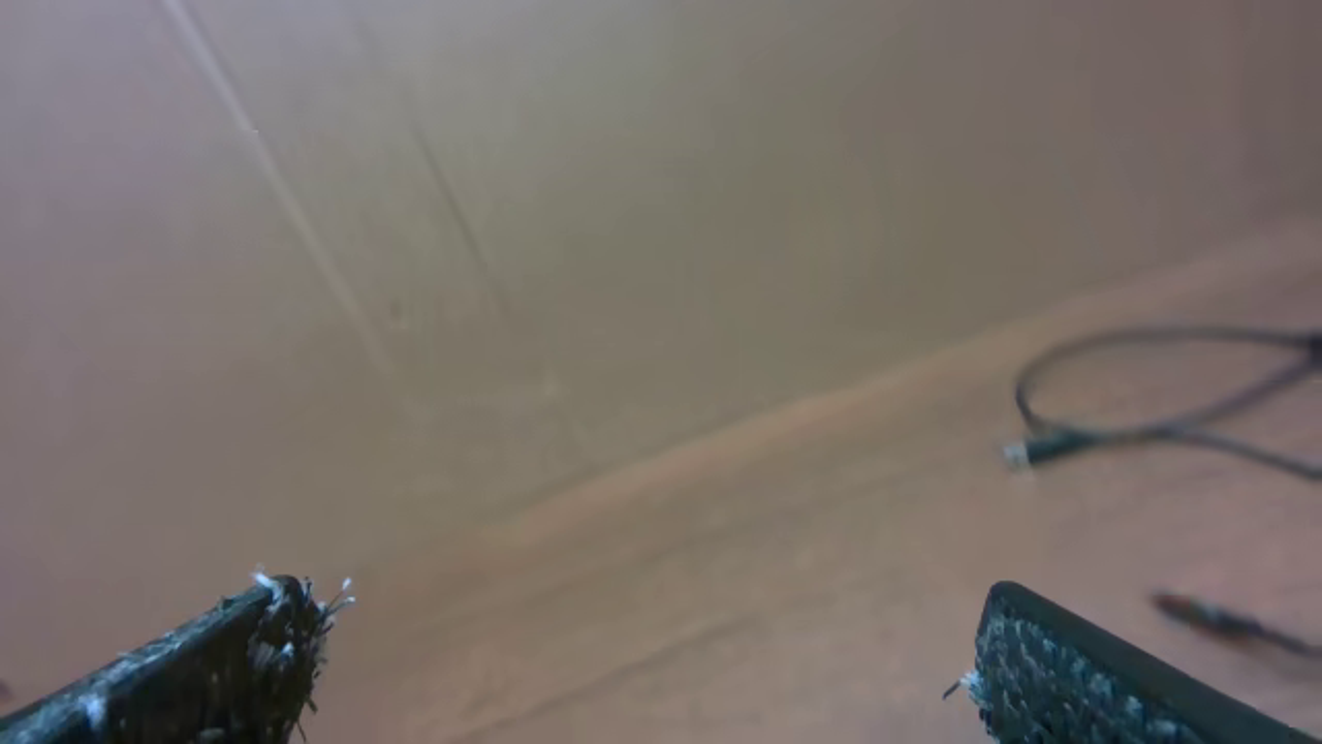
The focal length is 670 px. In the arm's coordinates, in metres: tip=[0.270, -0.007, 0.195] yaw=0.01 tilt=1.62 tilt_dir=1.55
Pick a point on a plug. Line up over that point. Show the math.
Plug: pixel (1058, 445)
Spot straight below the gripper: below the image
Error right in the image: about 0.171 m
Error up in the image: about 0.284 m
Image right, in the arm's axes = (cos(yaw), sin(yaw)) = (cos(0.01), sin(0.01)) = (1.000, 0.010)
Image up, in the arm's axes = (-sin(yaw), cos(yaw)) = (-0.010, 1.000)
Move = error right * image right + error up * image up = 0.171 * (1.000, 0.010) + 0.284 * (-0.010, 1.000) = (0.168, 0.286) m
New position = tip + move = (0.270, -0.007) + (0.168, 0.286) = (0.438, 0.279) m
Length of the move = sqrt(0.168^2 + 0.286^2) = 0.332 m
Lined up before the move (within 0.02 m)? 0.332 >= 0.02, so no
